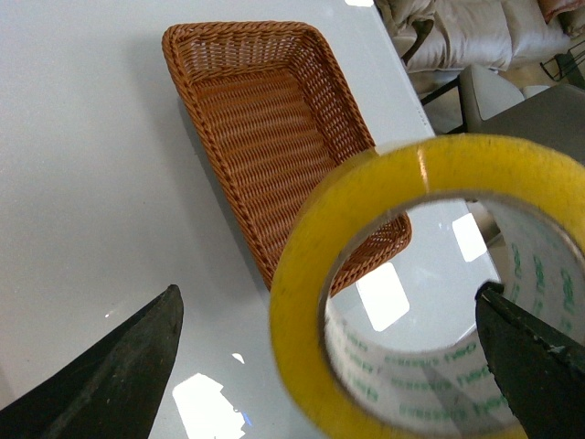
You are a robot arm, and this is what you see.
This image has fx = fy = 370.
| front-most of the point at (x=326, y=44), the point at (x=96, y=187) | The point at (x=96, y=187) |
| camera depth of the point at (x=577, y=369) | 6.9 centimetres |
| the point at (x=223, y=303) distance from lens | 41.0 centimetres |
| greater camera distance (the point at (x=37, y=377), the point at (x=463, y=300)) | The point at (x=463, y=300) |
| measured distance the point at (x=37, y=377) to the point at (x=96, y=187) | 18.5 centimetres |
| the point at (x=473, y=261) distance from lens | 67.8 centimetres |
